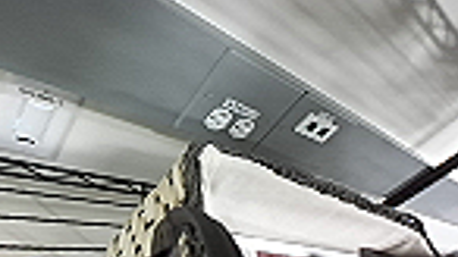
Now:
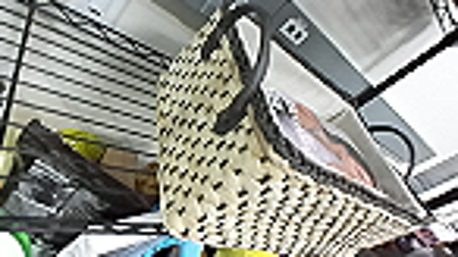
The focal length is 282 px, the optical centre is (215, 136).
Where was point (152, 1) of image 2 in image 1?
[107, 115]
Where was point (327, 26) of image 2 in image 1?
[363, 108]
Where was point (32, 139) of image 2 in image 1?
out of view
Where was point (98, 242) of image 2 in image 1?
out of view
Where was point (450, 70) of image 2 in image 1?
out of view
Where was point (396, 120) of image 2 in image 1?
out of view
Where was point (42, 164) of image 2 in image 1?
out of view
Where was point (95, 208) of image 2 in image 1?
out of view
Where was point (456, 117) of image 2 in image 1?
out of view
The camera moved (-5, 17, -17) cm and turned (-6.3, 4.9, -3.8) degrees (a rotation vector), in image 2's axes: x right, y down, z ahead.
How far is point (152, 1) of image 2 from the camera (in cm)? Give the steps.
Same point in image 1: (107, 115)
Lens distortion: small
With the camera's turn undone = (107, 115) rotated by (6.3, -4.9, 3.8) degrees = (79, 74)
Parallax in x = 79 - 152 = -73 px
Pixels from centre = 79 - 215 = -136 px
Depth = (focal length * move right - pixels from centre * move ahead) / parallax = (282 * (-5) - (-136) * (-17)) / (-73) = (-1410 - 2312) / (-73) = -3722 / (-73) = 51.0 cm
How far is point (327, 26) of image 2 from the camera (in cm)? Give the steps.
Same point in image 1: (363, 108)
Lens distortion: small
With the camera's turn undone = (363, 108) rotated by (6.3, -4.9, 3.8) degrees = (338, 87)
Parallax in y = 87 - 26 = 61 px
Pixels from centre = 87 - 136 = -49 px
Depth = (focal length * move down - pixels from centre * move ahead) / parallax = (282 * 17 - (-49) * (-17)) / 61 = (4794 - 833) / 61 = 3961 / 61 = 64.9 cm
